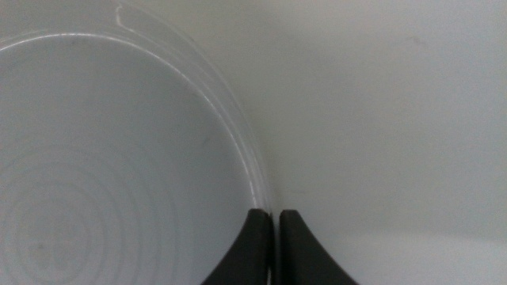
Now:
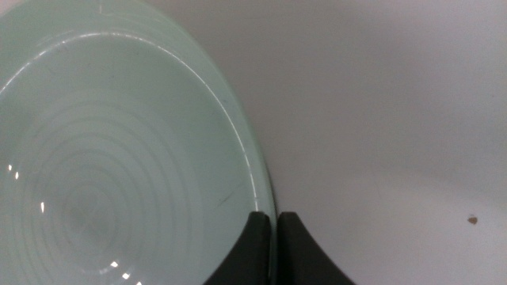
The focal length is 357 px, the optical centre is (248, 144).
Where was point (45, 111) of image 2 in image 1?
out of view
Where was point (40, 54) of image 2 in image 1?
out of view
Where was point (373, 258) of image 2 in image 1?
out of view
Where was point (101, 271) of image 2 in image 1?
out of view
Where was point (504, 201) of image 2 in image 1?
out of view
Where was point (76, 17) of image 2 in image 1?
out of view
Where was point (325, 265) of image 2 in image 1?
on the gripper
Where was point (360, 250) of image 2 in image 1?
out of view
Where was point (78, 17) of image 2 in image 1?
out of view
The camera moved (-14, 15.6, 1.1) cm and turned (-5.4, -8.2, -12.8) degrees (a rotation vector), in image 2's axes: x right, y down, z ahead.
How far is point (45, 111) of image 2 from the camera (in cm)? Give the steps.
In image 1: out of view, so can't triangulate
Estimated depth ≈ 18.5 cm
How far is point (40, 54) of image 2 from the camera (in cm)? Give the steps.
In image 1: out of view, so can't triangulate
Estimated depth ≈ 19.0 cm
